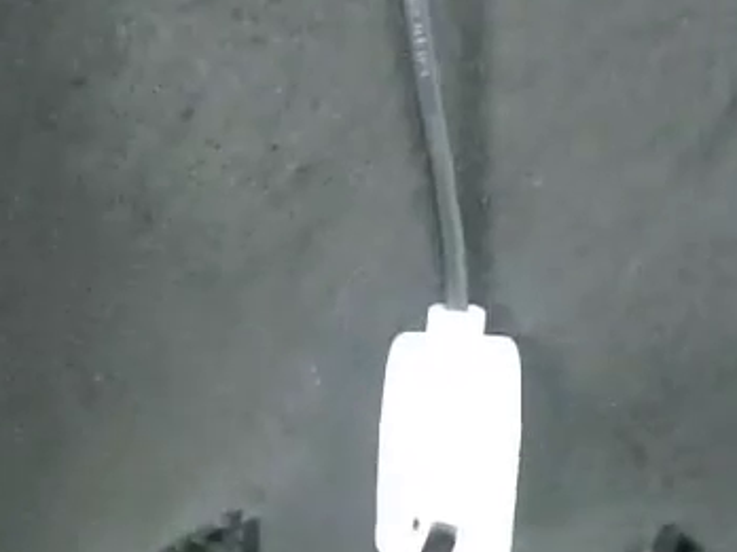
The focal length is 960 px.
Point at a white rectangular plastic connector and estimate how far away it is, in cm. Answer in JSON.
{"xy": [452, 375], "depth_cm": 20.6}
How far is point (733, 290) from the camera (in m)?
0.208
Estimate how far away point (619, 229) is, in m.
0.203
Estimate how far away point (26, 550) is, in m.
0.241
